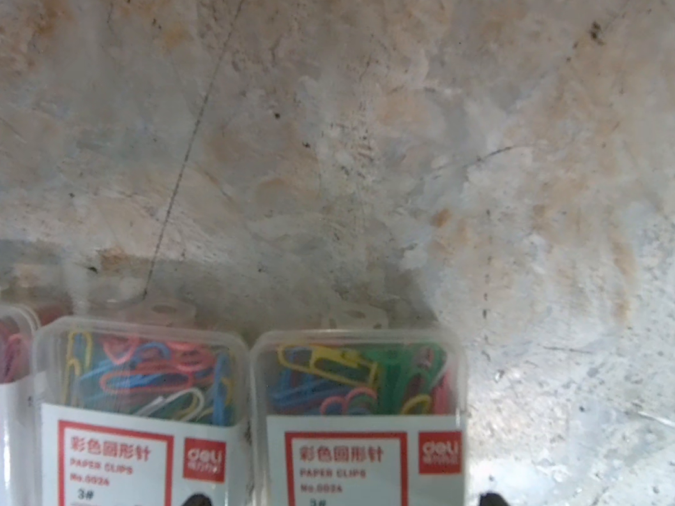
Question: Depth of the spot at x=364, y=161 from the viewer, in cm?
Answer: I'd say 12.0 cm.

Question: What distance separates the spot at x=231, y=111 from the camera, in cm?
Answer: Roughly 12.0 cm from the viewpoint.

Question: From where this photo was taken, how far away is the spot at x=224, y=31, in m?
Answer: About 0.117 m.

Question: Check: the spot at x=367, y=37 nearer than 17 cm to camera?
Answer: Yes.

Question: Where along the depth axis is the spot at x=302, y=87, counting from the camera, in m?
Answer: The spot at x=302, y=87 sits about 0.118 m away.

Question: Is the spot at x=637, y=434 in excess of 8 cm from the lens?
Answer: Yes.

